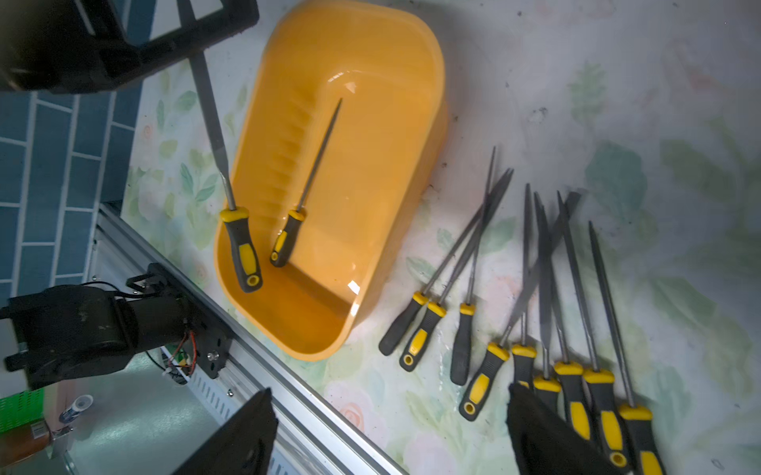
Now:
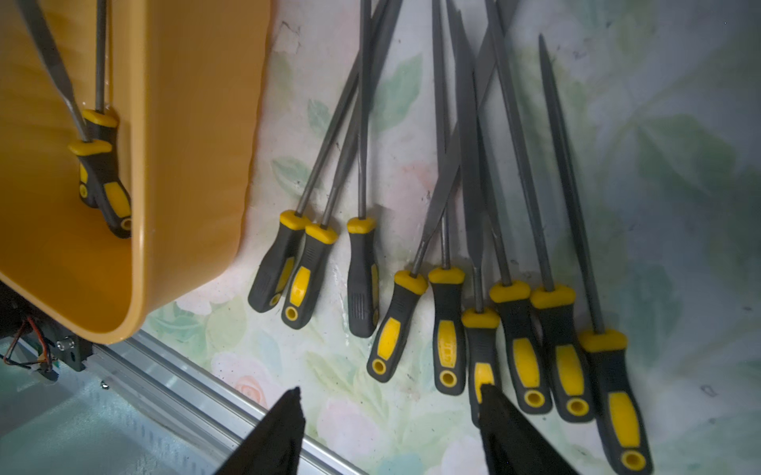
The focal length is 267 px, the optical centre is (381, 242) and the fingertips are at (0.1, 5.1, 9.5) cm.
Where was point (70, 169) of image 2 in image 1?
[268, 241]
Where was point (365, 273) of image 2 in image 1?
[467, 340]
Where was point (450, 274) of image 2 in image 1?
[526, 350]
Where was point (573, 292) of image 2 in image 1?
[613, 375]
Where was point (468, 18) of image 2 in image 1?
[547, 205]
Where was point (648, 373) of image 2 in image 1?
[671, 443]
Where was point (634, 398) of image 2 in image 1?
[660, 459]
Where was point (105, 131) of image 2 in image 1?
[297, 222]
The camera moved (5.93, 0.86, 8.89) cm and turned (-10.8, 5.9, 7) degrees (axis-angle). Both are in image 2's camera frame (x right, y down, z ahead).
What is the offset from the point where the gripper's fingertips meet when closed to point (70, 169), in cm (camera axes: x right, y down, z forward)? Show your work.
Same point in image 1: (268, 241)
Lens distortion: small
Corrected for the turn = (268, 241) rotated by (10.8, -5.9, -7) degrees = (230, 205)
Parallax in x = 230 - 70 = 160 px
Pixels from centre = 230 - 381 = -151 px
Depth = (focal length * move right - pixels from centre * move ahead) / parallax = (267 * 5.93 - (-151) * 8.89) / 160 = (1583.31 - (-1342.39)) / 160 = 2925.7 / 160 = 18.3 cm
Right of the camera ~ -21.3 cm
Down from the camera ~ -4.7 cm
From the fingertips = (right, down, depth) - fingertips = (-21.3, -4.7, 18.3) - (0.1, 5.1, 9.5) = (-21.4, -9.8, 8.8) cm
Between the fingers? no
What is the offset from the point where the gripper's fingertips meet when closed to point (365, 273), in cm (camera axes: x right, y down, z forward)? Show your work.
Same point in image 1: (467, 340)
Lens distortion: small
Corrected for the turn = (467, 340) rotated by (10.8, -5.9, -7) degrees = (442, 276)
Parallax in x = 442 - 365 = 77 px
Pixels from centre = 442 - 381 = 61 px
Depth = (focal length * move right - pixels from centre * move ahead) / parallax = (267 * 5.93 - 61 * 8.89) / 77 = (1583.31 - 542.29) / 77 = 1041.02 / 77 = 13.5 cm
Right of the camera ~ -0.8 cm
Down from the camera ~ 1.4 cm
From the fingertips = (right, down, depth) - fingertips = (-0.8, 1.4, 13.5) - (0.1, 5.1, 9.5) = (-0.9, -3.7, 4.0) cm
Between the fingers? no
